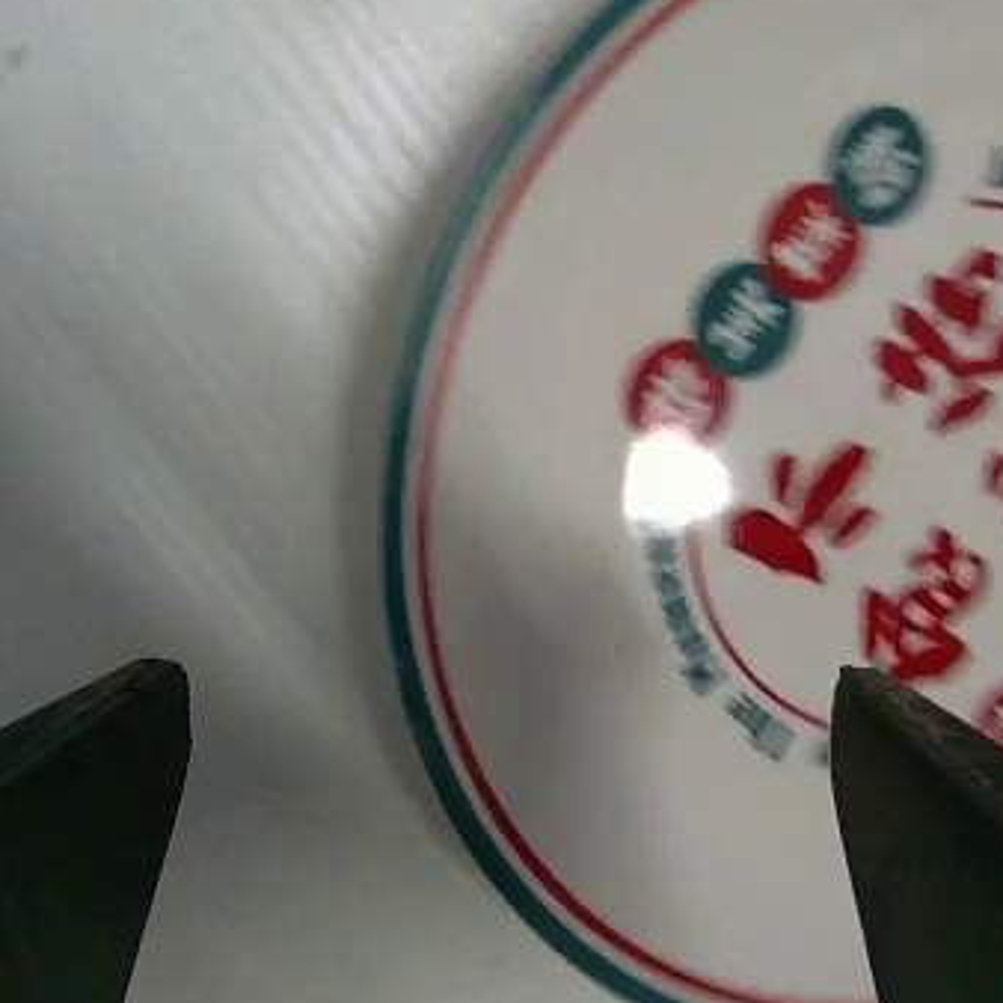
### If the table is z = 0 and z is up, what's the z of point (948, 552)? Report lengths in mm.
about 0 mm

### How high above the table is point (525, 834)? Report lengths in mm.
about 16 mm

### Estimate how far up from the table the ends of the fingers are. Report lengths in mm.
about 44 mm

